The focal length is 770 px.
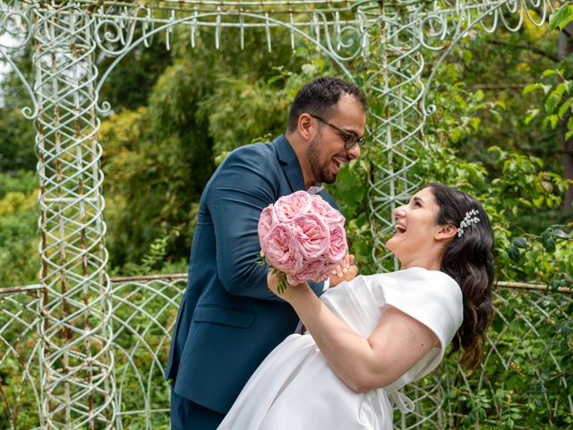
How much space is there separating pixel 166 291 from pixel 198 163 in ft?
11.6

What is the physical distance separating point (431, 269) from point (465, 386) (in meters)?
1.74

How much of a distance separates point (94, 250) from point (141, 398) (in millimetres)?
2089

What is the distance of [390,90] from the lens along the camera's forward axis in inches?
151

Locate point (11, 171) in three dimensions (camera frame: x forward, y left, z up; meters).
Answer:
(17.88, 6.39, 1.01)

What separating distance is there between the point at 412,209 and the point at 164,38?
727cm

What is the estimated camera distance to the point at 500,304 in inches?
162

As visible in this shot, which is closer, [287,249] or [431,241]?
[287,249]

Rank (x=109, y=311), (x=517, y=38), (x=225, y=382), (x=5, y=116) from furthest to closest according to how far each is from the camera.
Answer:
(x=5, y=116)
(x=517, y=38)
(x=109, y=311)
(x=225, y=382)

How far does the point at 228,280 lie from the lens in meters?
2.27

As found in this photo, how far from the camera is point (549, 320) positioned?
3.80 meters

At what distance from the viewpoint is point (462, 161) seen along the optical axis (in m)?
4.35

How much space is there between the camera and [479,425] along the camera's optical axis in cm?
420

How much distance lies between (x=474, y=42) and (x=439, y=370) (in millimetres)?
2338

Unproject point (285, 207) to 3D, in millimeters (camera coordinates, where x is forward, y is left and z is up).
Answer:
(2031, 4, 20)

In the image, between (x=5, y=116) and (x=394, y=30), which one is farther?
(x=5, y=116)

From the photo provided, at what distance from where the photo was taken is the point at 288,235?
1971 millimetres

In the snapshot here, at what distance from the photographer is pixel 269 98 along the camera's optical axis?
26.4 feet

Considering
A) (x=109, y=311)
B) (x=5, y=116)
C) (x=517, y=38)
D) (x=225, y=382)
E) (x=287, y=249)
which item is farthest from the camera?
(x=5, y=116)

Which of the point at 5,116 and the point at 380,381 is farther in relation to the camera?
the point at 5,116

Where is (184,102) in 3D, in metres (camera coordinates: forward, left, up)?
(9.48, 1.25, 1.38)

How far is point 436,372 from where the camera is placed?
4000 millimetres

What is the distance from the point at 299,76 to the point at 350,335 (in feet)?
9.33
